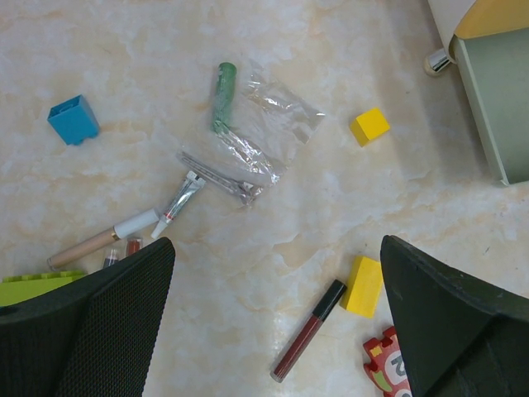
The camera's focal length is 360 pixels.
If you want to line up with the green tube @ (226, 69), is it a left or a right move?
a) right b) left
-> b
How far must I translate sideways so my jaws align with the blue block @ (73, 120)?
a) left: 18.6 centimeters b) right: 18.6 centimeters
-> a
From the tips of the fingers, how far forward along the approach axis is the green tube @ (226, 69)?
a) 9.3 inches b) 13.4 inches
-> a
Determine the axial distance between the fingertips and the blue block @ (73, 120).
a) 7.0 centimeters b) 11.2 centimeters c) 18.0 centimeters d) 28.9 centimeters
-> c
